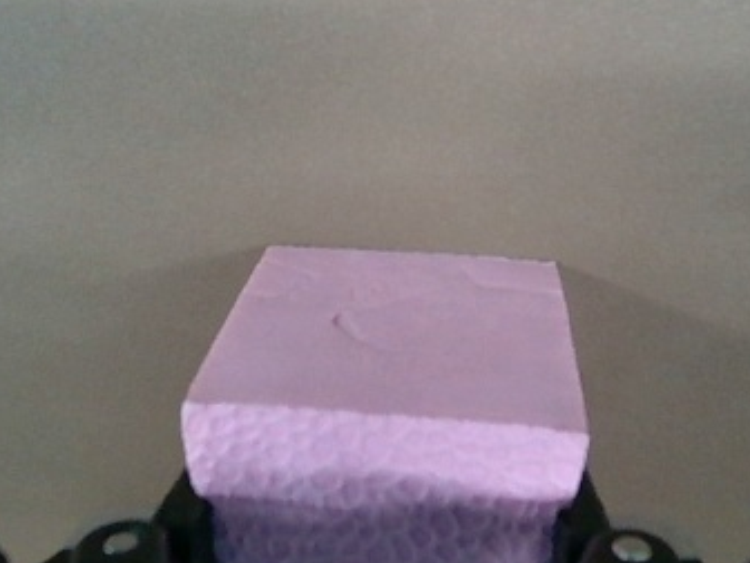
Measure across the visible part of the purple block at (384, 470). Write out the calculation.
True span ≈ 5.7 cm
Edge pixels: (190, 470), (581, 470)
Span in pixels = 581 - 190 = 391 px
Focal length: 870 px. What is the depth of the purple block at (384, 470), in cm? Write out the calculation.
Distance = focal length × true span / span in pixels = 870 × 5.7 / 391 = 12.7 cm
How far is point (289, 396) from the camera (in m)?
0.126
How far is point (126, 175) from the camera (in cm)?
17.8
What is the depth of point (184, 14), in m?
0.169
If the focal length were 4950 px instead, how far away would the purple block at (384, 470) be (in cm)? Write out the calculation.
Distance = focal length × true span / span in pixels = 4950 × 5.7 / 391 = 72.2 cm
